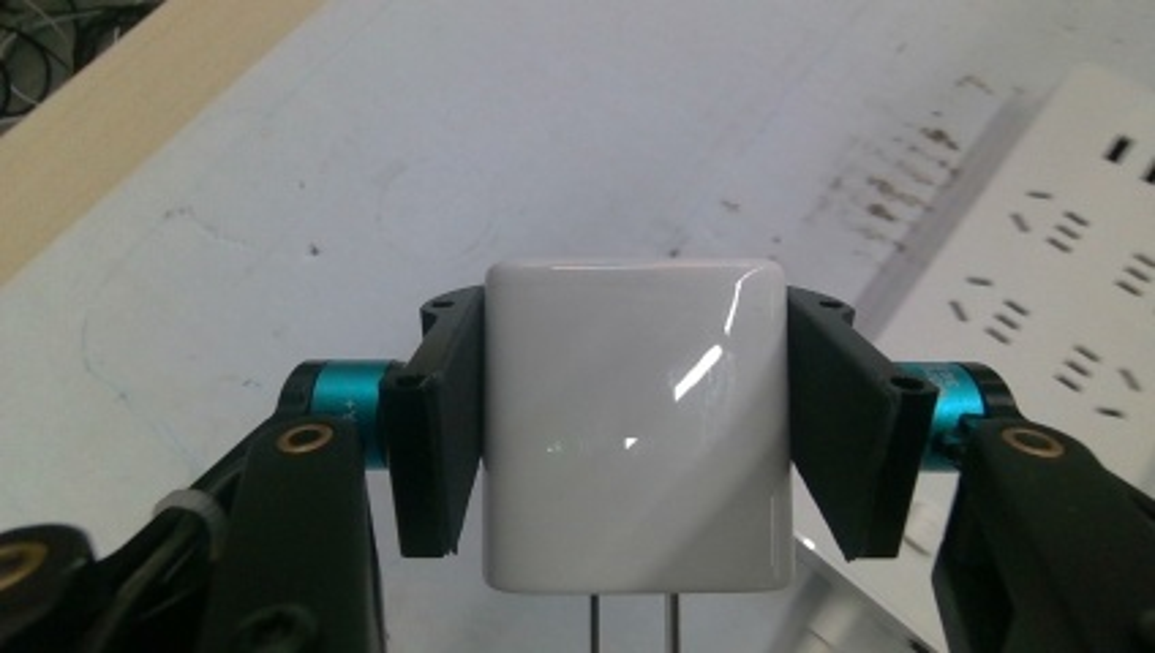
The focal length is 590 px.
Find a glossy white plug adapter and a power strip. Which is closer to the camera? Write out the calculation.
Glossy white plug adapter: pixel (638, 439), depth ≈ 9.3 cm
Power strip: pixel (1028, 303), depth ≈ 19.7 cm
Depths: 9.3 < 19.7
Closer: glossy white plug adapter
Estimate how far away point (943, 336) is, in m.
0.195
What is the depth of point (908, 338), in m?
0.195
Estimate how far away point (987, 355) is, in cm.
19.3
